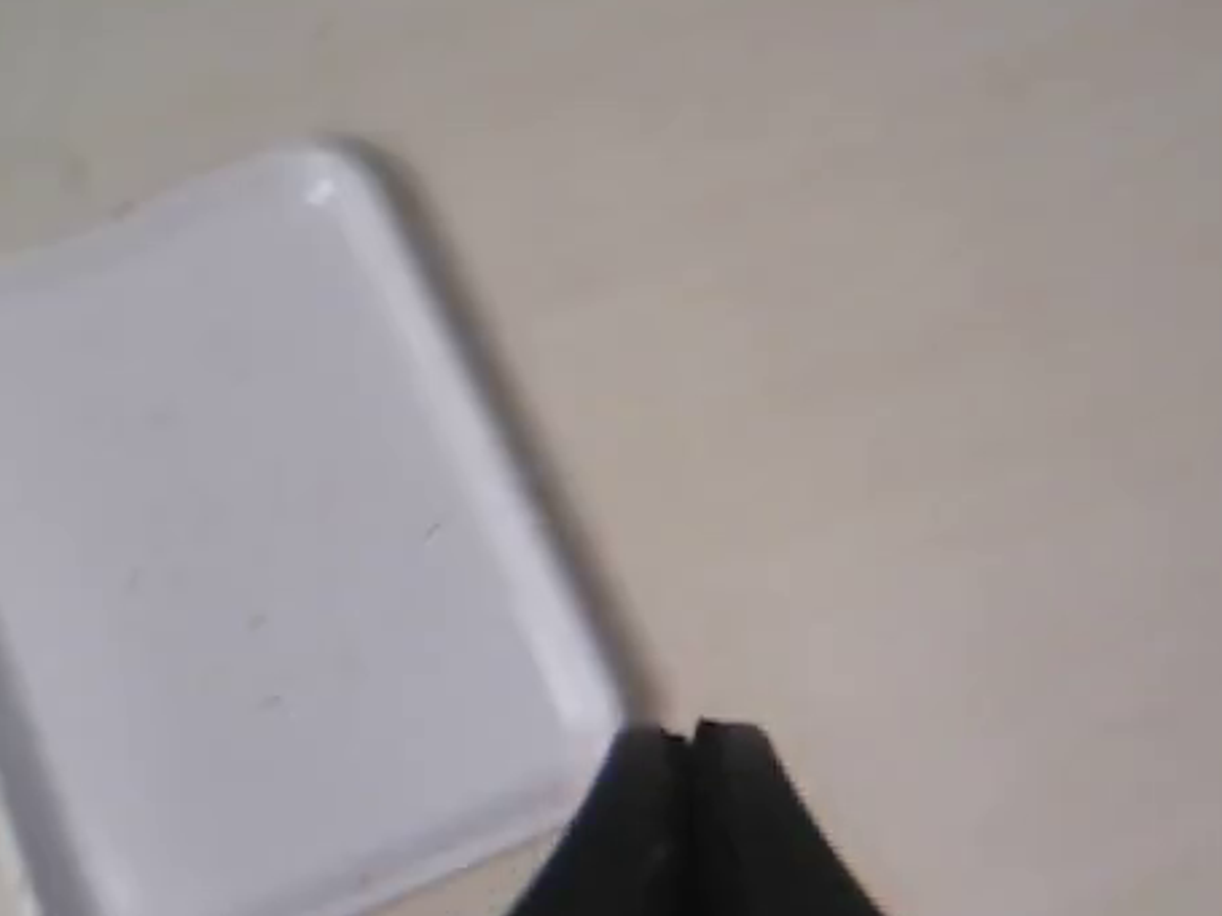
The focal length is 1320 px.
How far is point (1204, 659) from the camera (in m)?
0.428
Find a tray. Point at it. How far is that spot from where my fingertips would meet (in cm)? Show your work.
Where the fingertips would meet: pixel (694, 821), depth: about 12.0 cm
Tray: pixel (277, 664), depth: about 43.5 cm
Forward = object depth - fingertip depth = 43.5 - 12.0 = 31.5 cm
Right of the fingertips: about -13.8 cm
Down from the fingertips: about 3.2 cm
Straight-line distance = sqrt(forward^2 + right^2 + down^2) = sqrt(31.5^2 + (-13.8)^2 + 3.2^2) = 34.5 cm
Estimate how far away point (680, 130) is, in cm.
49.0
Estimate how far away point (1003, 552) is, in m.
0.440
